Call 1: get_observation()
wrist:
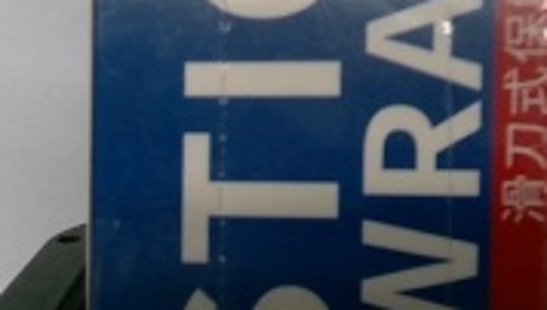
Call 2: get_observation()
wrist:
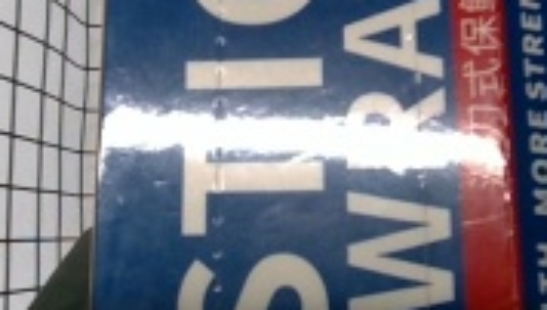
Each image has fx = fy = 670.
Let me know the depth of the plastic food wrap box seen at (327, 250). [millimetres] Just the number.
63

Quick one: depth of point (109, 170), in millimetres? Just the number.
67

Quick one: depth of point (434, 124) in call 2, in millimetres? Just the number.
64

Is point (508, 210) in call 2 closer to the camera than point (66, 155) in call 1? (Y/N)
Y

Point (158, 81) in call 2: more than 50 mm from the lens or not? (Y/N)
Y

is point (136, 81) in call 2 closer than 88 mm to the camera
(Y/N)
Y

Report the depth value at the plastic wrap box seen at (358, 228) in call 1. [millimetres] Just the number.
56

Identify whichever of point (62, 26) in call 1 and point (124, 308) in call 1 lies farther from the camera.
point (62, 26) in call 1

